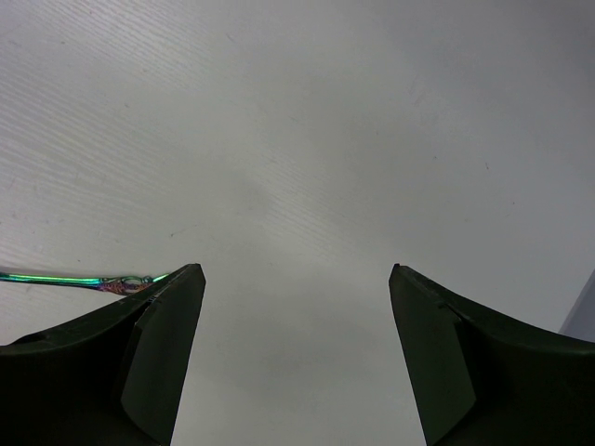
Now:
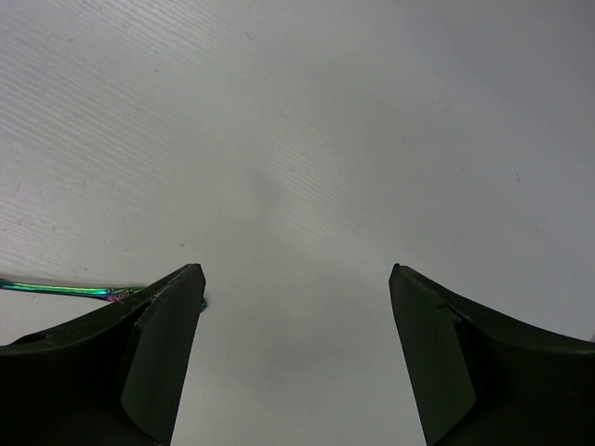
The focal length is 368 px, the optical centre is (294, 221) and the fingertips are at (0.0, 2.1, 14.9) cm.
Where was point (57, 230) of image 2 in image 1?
[50, 223]
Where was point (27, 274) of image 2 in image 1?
[22, 266]
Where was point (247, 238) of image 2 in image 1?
[236, 229]
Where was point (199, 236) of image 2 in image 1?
[188, 226]
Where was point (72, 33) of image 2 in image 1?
[64, 36]
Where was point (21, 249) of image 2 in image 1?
[16, 242]
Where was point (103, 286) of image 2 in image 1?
[96, 276]
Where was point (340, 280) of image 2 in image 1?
[332, 278]
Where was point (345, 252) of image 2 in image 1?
[335, 250]
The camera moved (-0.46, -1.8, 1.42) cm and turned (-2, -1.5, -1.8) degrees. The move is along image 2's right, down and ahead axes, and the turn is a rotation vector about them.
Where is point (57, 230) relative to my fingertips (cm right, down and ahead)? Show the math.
Match in image 1: (50, 223)
Lens distortion: small
Without the rotation = (50, 223) rotated by (2, 1.5, 1.8) degrees = (64, 203)
Disparity in y = 203 - 230 = -27 px
Pixels from centre = 203 - 221 = -18 px
Depth = (focal length * move down - pixels from centre * move ahead) / disparity = (368 * (-1.8) - (-18) * 1.42) / (-27) = (-662.4 - (-25.56)) / (-27) = -636.84 / (-27) = 23.6 cm
Right of the camera ~ -15.4 cm
Down from the camera ~ 0.6 cm
Offset = (right, down, depth) - fingertips = (-15.4, 0.6, 23.6) - (0.0, 2.1, 14.9) = (-15.4, -1.5, 8.7) cm
Between the fingers? no
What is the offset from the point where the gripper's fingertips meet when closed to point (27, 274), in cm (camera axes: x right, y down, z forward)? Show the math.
Match in image 1: (22, 266)
Lens distortion: small
Without the rotation = (22, 266) rotated by (2, 1.5, 1.8) degrees = (36, 244)
Disparity in y = 244 - 274 = -30 px
Pixels from centre = 244 - 221 = 23 px
Depth = (focal length * move down - pixels from centre * move ahead) / disparity = (368 * (-1.8) - 23 * 1.42) / (-30) = (-662.4 - 32.66) / (-30) = -695.06 / (-30) = 23.2 cm
Right of the camera ~ -17.1 cm
Down from the camera ~ 3.4 cm
Offset = (right, down, depth) - fingertips = (-17.1, 3.4, 23.2) - (0.0, 2.1, 14.9) = (-17.1, 1.3, 8.3) cm
Between the fingers? no
